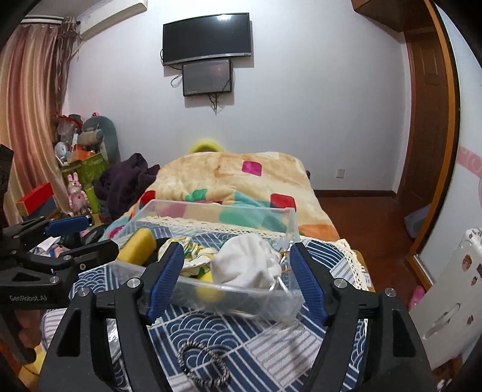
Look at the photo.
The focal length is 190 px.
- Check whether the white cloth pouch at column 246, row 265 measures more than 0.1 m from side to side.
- No
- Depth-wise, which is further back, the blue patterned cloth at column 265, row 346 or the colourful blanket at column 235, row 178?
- The colourful blanket
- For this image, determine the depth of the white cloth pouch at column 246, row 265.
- Around 0.186 m
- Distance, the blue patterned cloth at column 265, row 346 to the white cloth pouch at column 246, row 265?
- Around 0.103 m
